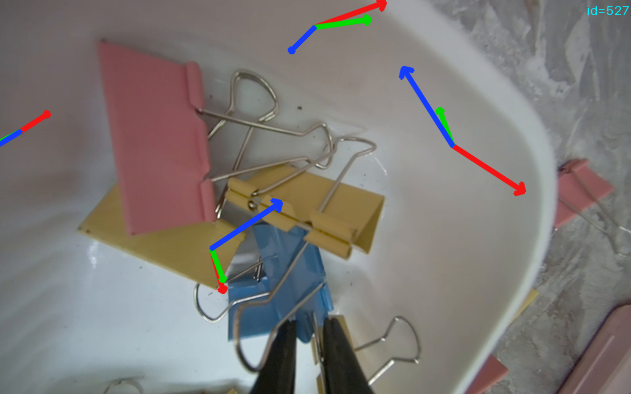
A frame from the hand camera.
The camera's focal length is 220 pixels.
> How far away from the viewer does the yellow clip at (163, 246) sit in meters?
0.085 meters
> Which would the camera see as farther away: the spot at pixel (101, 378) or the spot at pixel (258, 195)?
the spot at pixel (101, 378)
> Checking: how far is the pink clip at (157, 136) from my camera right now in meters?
0.071 meters
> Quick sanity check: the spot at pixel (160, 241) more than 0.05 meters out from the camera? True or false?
true
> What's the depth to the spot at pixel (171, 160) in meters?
0.074 meters
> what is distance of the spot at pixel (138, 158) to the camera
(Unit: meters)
0.069 meters
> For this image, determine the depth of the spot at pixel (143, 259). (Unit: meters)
0.082 meters
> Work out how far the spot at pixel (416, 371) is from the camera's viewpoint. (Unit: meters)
0.092 meters
